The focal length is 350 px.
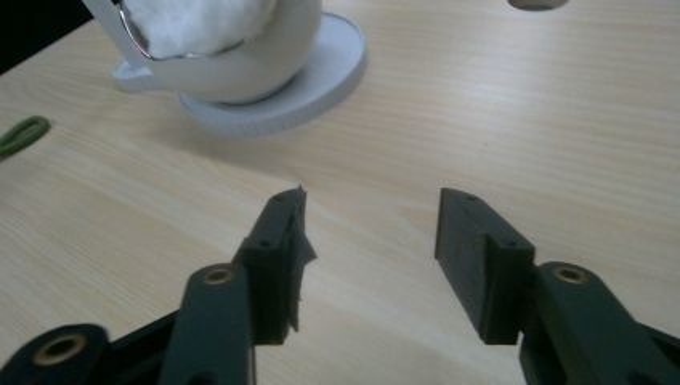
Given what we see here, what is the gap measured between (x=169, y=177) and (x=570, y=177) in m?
0.262

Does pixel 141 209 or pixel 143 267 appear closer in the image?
pixel 143 267

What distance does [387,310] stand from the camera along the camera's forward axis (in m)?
0.168

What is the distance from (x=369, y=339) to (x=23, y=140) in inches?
14.07

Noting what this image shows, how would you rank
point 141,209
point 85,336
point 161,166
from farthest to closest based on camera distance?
point 161,166
point 141,209
point 85,336

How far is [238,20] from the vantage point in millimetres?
187

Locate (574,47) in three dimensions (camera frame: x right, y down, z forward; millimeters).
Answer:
(177, -109, 260)

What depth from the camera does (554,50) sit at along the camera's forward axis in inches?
10.35

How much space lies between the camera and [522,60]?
263mm

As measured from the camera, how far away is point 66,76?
39.2cm

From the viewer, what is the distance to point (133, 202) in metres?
0.247

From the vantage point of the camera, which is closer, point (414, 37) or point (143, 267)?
point (143, 267)

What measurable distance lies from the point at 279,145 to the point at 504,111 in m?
0.157

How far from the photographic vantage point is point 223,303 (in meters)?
0.064

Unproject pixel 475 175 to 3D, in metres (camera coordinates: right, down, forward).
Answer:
(0.080, -0.010, 0.205)

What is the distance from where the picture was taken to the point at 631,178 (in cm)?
18.5

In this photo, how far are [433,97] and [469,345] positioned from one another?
172 millimetres

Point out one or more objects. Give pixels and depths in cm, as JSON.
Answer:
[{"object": "white stand", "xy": [241, 72], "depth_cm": 22.6}]
